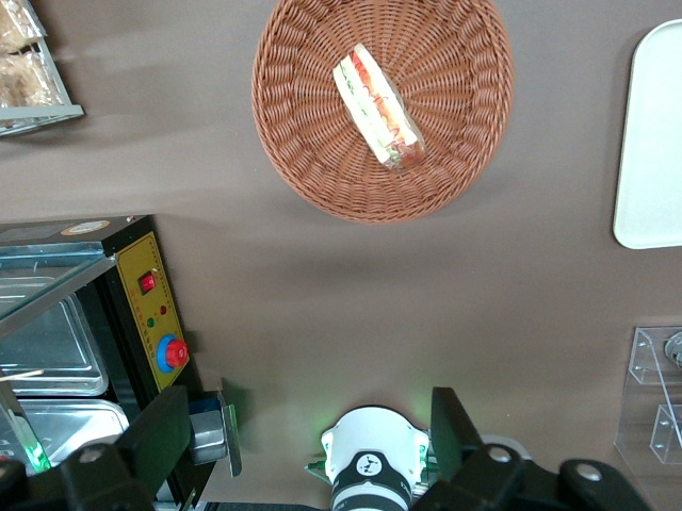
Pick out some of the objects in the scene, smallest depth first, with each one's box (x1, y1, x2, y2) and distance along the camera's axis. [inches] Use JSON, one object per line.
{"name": "packaged bread", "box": [332, 44, 426, 170], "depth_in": 17.1}
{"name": "brown wicker basket", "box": [253, 0, 513, 222], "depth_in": 18.8}
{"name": "packaged bread", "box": [0, 52, 63, 106], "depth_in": 20.4}
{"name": "white tray", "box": [614, 19, 682, 249], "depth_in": 20.7}
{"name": "gray rack", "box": [0, 39, 84, 137], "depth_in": 21.1}
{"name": "metal tray", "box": [0, 277, 109, 396], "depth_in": 22.8}
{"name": "metal tray", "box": [0, 399, 129, 474], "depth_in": 24.8}
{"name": "clear acrylic stand", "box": [616, 327, 682, 511], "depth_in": 26.4}

